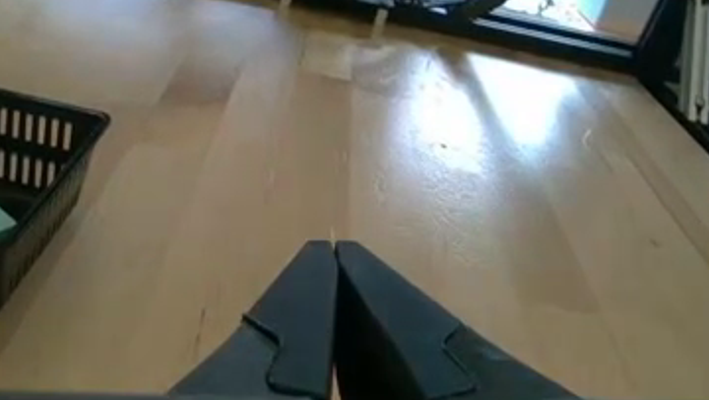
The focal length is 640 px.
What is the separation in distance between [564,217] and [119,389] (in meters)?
0.325

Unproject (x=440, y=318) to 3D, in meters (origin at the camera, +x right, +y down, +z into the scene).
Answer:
(0.009, 0.013, 0.076)

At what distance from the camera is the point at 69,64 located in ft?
1.535

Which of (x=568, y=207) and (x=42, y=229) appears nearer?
(x=42, y=229)

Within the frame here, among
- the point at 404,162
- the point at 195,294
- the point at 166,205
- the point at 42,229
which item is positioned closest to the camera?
the point at 42,229

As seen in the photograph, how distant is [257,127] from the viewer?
1.516 feet

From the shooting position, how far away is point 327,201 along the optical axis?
0.409 meters

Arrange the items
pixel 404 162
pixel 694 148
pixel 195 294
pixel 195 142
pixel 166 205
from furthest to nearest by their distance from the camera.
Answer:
pixel 694 148
pixel 404 162
pixel 195 142
pixel 166 205
pixel 195 294

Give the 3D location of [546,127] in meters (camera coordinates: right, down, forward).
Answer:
(0.169, -0.067, 0.597)

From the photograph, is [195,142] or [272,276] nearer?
[272,276]

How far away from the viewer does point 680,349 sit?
386 millimetres

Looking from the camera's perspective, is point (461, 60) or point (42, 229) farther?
point (461, 60)

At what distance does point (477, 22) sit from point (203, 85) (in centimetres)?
38.7

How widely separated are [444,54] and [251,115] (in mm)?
301

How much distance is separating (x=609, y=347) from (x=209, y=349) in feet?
0.715

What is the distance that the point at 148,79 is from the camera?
48.0 cm

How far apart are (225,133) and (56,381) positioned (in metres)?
0.230

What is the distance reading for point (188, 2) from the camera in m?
0.641

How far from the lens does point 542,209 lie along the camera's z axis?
0.468 m

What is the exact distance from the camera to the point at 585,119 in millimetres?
640

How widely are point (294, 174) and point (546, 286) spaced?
168 mm

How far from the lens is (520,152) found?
0.537 m

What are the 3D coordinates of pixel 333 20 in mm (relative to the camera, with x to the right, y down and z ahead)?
(-25, -202, 709)
